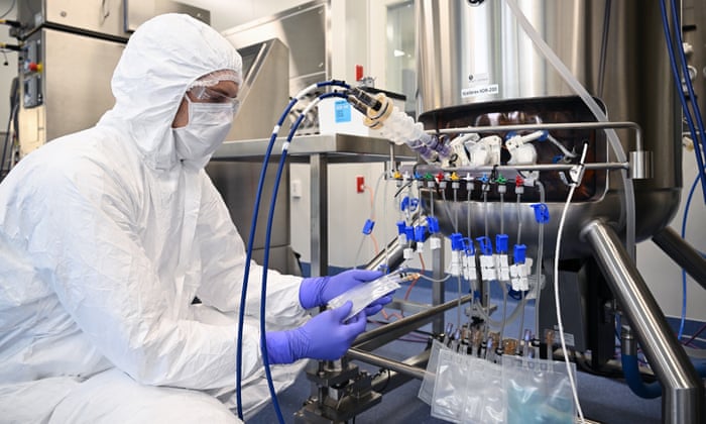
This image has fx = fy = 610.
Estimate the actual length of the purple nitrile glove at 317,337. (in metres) 0.246m
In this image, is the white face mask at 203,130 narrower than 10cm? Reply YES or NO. NO
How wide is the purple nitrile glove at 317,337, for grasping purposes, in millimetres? 101mm
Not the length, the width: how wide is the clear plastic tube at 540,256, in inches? 0.4in
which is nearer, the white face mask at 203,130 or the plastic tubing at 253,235 The plastic tubing
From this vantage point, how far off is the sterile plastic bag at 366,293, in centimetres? 160.6cm
